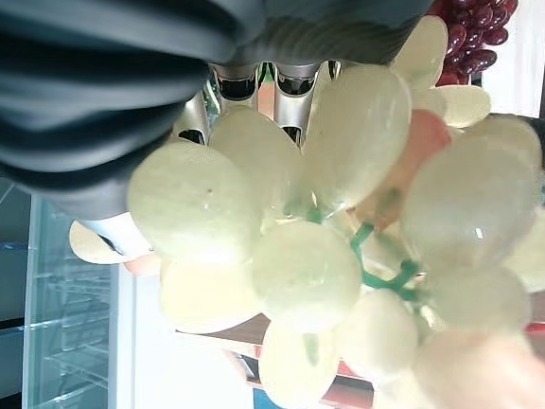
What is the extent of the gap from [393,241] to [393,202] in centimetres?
1.1

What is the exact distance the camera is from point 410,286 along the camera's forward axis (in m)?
0.082

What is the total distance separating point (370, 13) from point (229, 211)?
49mm

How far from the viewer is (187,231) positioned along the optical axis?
6.6 centimetres

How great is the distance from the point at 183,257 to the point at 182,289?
0.016 m

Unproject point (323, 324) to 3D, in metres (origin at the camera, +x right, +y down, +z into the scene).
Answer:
(0.014, 0.033, 0.081)

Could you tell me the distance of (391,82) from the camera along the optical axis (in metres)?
0.069

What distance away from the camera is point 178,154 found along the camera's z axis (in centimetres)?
6.5

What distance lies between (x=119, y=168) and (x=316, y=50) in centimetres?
5.0

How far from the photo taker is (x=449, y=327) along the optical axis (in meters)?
0.072

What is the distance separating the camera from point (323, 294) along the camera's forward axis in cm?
7.8

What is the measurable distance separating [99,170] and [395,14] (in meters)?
0.065

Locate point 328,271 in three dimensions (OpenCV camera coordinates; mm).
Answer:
(14, 17, 77)

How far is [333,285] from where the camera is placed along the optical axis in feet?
0.256

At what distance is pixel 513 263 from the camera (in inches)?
2.57

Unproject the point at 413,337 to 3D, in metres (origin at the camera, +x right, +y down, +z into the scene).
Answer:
(0.037, 0.035, 0.080)

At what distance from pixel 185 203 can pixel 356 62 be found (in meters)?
0.050

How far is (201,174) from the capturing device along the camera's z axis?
0.065m
